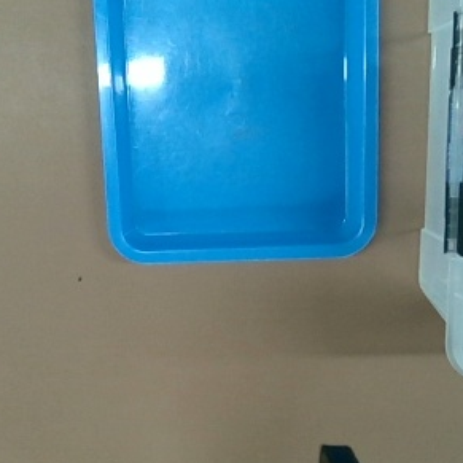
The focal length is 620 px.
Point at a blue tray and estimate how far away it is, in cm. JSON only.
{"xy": [239, 7], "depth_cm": 59.6}
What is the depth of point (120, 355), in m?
0.676
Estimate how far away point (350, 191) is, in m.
0.617
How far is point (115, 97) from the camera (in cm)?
60.3
